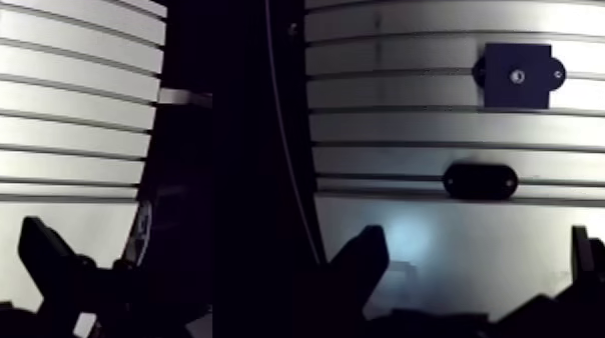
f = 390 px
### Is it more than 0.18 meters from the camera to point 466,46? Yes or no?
Yes.

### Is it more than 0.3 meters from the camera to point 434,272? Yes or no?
Yes.

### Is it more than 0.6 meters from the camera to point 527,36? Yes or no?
No.

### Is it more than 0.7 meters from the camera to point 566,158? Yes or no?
No.

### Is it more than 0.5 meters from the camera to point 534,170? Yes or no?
No.

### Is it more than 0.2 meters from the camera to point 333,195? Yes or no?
Yes.

